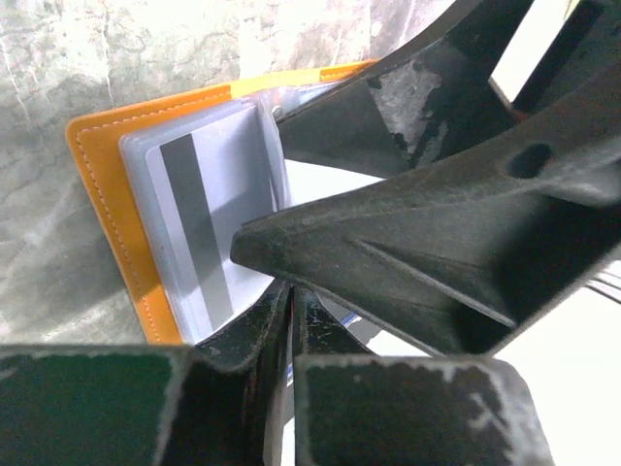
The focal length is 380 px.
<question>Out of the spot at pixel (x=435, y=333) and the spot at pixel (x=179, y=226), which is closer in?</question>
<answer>spot at pixel (x=435, y=333)</answer>
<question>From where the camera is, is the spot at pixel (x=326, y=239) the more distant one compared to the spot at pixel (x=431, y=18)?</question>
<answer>no</answer>
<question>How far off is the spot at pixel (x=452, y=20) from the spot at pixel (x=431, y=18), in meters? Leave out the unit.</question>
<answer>0.107</answer>
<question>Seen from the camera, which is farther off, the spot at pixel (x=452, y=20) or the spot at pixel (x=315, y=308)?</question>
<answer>spot at pixel (x=452, y=20)</answer>
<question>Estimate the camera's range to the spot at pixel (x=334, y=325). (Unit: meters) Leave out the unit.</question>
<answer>0.092</answer>
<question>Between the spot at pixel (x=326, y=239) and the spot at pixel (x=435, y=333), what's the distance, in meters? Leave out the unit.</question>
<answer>0.045</answer>
